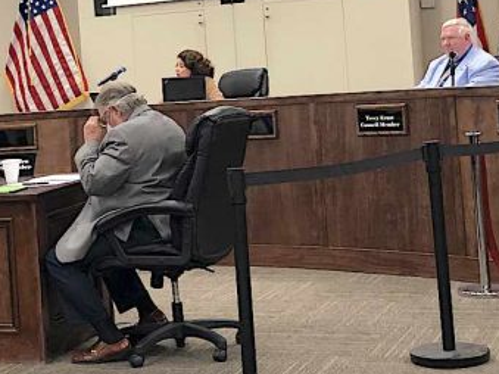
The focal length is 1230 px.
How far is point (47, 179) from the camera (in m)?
5.488
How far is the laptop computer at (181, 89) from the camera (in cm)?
764.5
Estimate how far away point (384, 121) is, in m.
6.648
